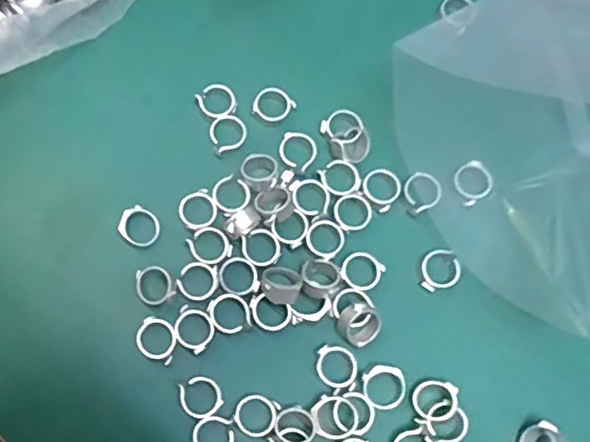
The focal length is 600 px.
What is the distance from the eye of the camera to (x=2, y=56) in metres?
0.311

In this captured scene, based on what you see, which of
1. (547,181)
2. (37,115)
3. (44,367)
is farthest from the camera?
(547,181)

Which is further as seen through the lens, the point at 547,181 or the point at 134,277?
the point at 547,181

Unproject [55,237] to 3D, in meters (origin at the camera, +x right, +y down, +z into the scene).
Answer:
(-0.134, 0.009, 0.319)

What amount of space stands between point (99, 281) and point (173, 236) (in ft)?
0.156

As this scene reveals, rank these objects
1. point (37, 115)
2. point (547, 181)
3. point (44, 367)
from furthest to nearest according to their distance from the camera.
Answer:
1. point (547, 181)
2. point (37, 115)
3. point (44, 367)

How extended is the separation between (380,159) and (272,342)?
121 millimetres

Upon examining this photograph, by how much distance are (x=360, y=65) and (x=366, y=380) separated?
0.623 ft

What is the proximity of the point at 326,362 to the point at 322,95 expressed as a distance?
0.512 ft

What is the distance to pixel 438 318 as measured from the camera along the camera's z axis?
0.349 m

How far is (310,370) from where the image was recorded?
1.051 feet

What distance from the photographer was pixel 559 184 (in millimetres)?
365

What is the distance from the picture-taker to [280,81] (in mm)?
371

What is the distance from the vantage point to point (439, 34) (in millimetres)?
312

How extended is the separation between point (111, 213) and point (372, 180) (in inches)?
5.81

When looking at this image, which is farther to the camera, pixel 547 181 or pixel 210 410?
pixel 547 181

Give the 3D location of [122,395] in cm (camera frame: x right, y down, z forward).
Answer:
(-8.8, 9.0, 29.6)

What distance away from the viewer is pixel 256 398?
31.0 centimetres

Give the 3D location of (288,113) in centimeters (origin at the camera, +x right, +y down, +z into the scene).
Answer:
(-0.6, -6.2, 36.0)

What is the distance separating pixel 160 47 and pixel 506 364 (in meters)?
0.263

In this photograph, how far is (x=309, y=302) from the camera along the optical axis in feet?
1.080

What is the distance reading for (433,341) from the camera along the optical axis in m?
0.344
